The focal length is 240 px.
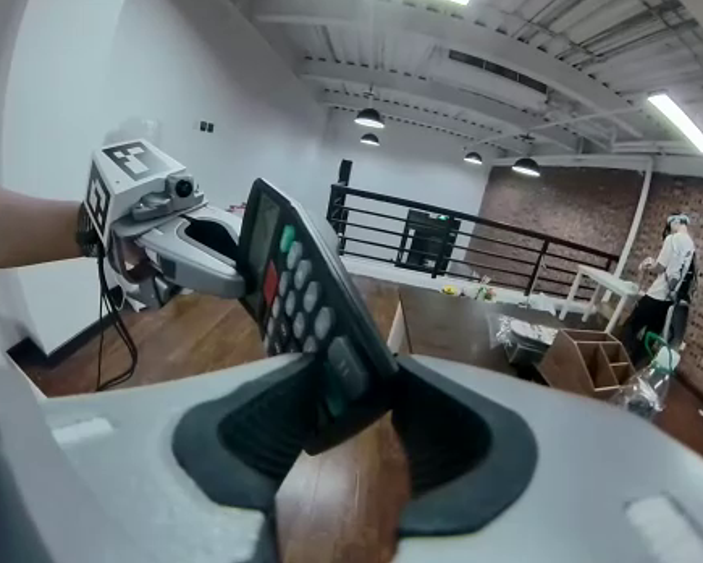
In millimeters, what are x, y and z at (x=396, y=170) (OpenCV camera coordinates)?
(1125, -2700, 5521)

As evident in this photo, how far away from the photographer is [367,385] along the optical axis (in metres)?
0.101

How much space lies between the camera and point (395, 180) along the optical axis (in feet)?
18.449

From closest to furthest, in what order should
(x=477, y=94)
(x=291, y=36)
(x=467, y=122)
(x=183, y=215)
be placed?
(x=183, y=215) → (x=291, y=36) → (x=477, y=94) → (x=467, y=122)

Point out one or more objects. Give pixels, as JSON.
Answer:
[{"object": "calculator", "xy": [299, 290]}]

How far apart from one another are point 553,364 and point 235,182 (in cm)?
324.4

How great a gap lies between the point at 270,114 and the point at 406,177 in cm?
372.6

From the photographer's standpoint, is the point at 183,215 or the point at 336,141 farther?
the point at 336,141

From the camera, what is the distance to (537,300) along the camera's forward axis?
2.529 meters

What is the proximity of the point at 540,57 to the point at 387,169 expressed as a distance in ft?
13.988

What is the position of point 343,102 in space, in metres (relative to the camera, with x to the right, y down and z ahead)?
(-0.194, -3.960, 4.544)

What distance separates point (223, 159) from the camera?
90.82 inches

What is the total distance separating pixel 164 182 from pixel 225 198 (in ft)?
9.402

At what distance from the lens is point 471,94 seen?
10.061ft

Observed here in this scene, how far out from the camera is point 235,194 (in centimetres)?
278.6

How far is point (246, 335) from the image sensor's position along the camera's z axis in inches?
61.54

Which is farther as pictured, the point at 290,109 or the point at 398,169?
the point at 398,169

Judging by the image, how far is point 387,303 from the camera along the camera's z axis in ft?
7.955
